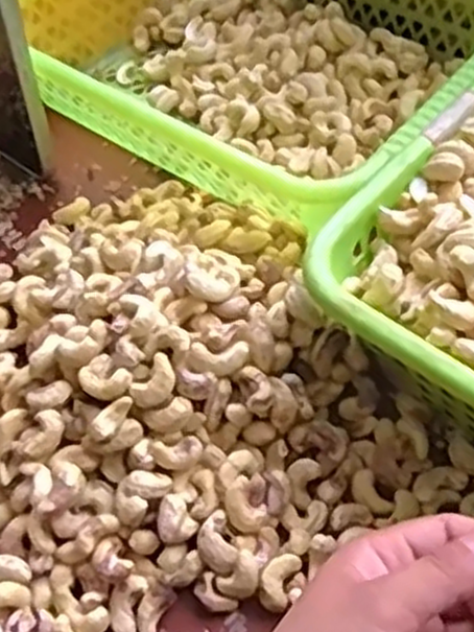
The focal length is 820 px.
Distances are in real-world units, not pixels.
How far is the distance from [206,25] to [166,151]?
161 mm

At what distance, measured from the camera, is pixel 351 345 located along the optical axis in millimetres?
428

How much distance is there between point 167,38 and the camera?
2.187ft

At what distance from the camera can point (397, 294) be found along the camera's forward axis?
15.16 inches

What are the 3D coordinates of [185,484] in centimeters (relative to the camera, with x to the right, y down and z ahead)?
(-2.5, 8.3, 40.7)

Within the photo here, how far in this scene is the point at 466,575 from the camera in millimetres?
284

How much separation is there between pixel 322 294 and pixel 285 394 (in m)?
0.060

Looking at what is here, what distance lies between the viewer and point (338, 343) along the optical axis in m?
0.427

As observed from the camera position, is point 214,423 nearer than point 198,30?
Yes

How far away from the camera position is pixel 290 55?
593 mm

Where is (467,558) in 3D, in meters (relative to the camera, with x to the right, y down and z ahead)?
(0.082, 0.087, 0.290)

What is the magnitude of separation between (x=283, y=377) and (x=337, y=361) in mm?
34

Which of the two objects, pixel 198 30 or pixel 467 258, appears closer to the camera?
pixel 467 258

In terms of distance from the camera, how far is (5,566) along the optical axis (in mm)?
393

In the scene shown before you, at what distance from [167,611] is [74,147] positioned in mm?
332

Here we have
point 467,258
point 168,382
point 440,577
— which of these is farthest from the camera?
point 168,382

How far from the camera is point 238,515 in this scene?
391mm

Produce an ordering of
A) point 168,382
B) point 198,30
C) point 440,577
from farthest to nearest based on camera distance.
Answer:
1. point 198,30
2. point 168,382
3. point 440,577

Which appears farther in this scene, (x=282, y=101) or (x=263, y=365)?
(x=282, y=101)

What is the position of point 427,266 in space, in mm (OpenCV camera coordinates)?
(91, -23, 386)

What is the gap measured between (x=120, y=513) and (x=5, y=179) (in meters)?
0.295

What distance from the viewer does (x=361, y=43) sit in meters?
0.592

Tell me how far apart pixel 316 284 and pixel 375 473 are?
10.2 cm
